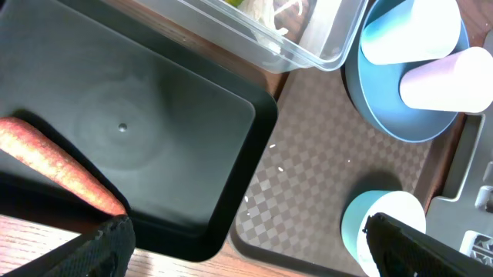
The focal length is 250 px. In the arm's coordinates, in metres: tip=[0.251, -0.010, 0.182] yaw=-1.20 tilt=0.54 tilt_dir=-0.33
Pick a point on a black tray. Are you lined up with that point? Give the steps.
Black tray: pixel (162, 121)
Spot straight below the gripper: (184, 160)
Gap right in the image ≈ -0.024 m
Gap up in the image ≈ 0.041 m
Image right, in the arm's axes = (cos(yaw), sin(yaw)) = (cos(-1.20), sin(-1.20)) = (0.362, -0.932)
Image up, in the arm's axes = (-sin(yaw), cos(yaw)) = (0.932, 0.362)
Move = gap right × image right + gap up × image up = -0.024 × (0.362, -0.932) + 0.041 × (0.932, 0.362) = (0.030, 0.037) m
Target = tip + move = (0.251, -0.010) + (0.030, 0.037) = (0.281, 0.027) m
Distance to move = √(0.030² + 0.037²) = 0.048 m
Lined up (within 0.02 m)? 0.048 ≥ 0.02, so no
